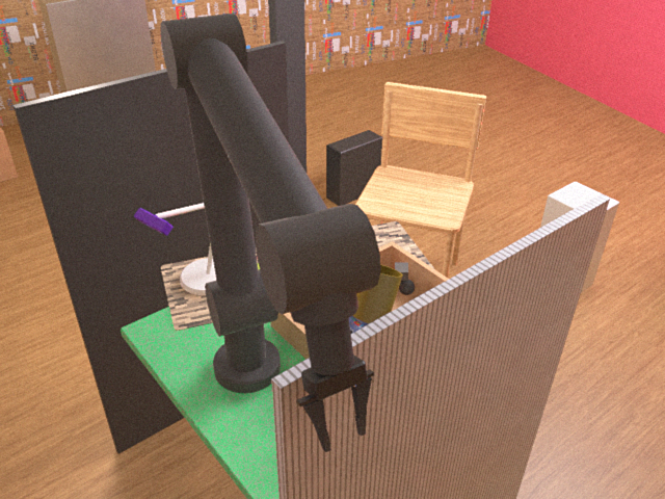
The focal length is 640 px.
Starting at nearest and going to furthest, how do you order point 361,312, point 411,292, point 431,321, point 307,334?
point 307,334, point 431,321, point 361,312, point 411,292

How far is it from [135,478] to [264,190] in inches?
65.63

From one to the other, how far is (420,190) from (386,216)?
25.7cm

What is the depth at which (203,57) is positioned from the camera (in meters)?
0.986

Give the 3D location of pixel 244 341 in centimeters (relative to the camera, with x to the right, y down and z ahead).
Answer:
(-17.5, 18.3, 128.3)

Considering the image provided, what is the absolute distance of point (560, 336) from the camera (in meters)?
1.381

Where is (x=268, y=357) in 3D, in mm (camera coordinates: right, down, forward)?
(-136, 229, 1370)

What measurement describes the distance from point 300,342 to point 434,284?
0.371 metres

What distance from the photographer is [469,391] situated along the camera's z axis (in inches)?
47.50

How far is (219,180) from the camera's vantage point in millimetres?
1121

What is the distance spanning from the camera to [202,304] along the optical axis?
5.100 feet

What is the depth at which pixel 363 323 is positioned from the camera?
1.404 metres

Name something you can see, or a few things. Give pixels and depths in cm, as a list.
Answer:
- mug (378, 296): 136.8 cm

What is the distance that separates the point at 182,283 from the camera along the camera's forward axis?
1.593 m

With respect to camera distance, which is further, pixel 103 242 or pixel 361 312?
pixel 103 242

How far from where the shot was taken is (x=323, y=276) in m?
0.717

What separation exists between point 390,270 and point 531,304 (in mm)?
342

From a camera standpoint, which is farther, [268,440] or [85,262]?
[85,262]
